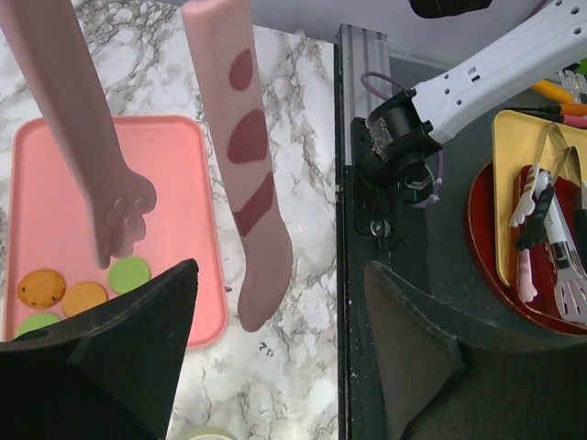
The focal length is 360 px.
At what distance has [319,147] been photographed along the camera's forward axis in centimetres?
54.8

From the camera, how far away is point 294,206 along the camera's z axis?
50.1 cm

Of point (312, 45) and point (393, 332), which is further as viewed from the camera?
point (312, 45)

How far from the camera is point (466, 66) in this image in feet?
1.208

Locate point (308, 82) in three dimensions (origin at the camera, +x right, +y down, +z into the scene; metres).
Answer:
(0.020, -0.235, 0.591)

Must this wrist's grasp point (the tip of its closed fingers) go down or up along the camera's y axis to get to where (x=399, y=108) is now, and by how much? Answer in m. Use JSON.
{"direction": "up", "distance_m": 0.153}

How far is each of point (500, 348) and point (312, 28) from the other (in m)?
0.712

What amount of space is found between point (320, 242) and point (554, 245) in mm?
340

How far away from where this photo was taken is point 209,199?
46.9 cm

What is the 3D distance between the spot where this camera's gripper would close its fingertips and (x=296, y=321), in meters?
0.311

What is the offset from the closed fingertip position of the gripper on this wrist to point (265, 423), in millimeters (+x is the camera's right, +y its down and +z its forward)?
(-27, 200, 245)

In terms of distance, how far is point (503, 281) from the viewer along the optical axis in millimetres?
521

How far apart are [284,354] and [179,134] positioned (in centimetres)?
32.2

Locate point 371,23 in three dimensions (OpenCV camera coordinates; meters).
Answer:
(0.135, -0.366, 0.648)

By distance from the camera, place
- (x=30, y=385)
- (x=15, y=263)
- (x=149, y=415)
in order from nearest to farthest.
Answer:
(x=30, y=385), (x=149, y=415), (x=15, y=263)

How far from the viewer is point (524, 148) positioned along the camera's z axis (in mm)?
597

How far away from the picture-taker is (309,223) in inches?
19.58

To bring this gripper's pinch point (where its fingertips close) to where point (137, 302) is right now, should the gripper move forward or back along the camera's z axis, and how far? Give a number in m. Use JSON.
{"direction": "back", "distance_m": 0.050}

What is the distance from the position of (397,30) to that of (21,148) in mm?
627

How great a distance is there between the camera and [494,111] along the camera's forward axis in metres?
0.678

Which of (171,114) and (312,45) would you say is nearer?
(171,114)

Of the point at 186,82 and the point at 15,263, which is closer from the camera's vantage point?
the point at 15,263

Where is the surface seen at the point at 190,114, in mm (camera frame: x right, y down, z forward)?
(-152, -158, 512)

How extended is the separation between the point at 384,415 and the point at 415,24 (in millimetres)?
639

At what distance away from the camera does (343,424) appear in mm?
414

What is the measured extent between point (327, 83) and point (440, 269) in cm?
34.9

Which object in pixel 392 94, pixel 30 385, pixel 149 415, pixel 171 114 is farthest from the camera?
pixel 392 94
